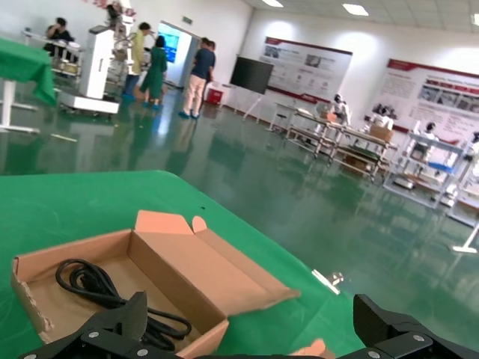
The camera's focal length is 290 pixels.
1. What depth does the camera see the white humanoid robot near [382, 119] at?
~456.1cm.
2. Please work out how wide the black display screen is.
~60.5cm.
